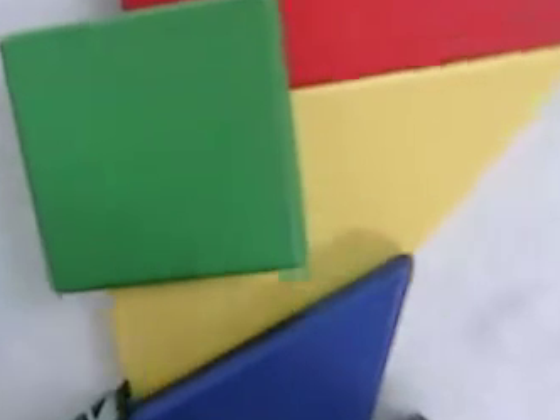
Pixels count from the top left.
To push the yellow triangle away from the green square, should I put my hand on the left or right side of the yellow triangle, as seen from the camera?
Answer: Left.
To wedge a folded napkin into the gap between the yellow triangle and the green square, which side of the yellow triangle should it go against, from the camera's view: right or left?
Answer: Left.
